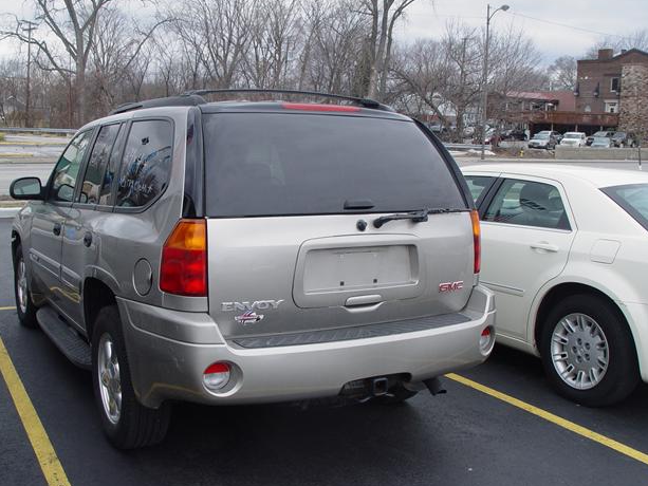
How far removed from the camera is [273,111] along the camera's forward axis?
3281 millimetres

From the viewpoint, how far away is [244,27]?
43794mm

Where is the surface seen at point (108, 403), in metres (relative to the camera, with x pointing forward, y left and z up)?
(3.65, 1.24, -0.92)

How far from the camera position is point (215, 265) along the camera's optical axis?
9.26 feet

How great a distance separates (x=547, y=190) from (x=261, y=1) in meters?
41.1

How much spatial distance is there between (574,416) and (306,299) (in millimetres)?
2289

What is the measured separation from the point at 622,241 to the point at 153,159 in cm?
304

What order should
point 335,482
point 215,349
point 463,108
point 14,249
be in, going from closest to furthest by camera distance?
point 215,349, point 335,482, point 14,249, point 463,108

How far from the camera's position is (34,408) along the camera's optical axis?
4190 millimetres

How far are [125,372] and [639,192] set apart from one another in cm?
375

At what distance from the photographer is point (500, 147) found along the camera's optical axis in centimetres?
4442

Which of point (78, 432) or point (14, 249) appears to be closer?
point (78, 432)

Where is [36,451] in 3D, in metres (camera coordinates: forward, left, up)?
(3.59, 1.63, -1.19)

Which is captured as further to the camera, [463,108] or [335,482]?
[463,108]

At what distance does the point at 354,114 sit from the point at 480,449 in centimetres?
207

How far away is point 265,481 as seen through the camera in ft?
10.8

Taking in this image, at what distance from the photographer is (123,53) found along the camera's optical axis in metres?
50.0

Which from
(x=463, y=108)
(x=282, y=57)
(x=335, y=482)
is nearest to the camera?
(x=335, y=482)

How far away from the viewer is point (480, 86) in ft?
159

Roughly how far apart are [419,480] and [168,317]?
1.58m

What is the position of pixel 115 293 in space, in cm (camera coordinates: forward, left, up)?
(329, 108, -26)

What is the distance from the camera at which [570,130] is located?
198 feet

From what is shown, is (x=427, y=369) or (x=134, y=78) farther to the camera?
(x=134, y=78)
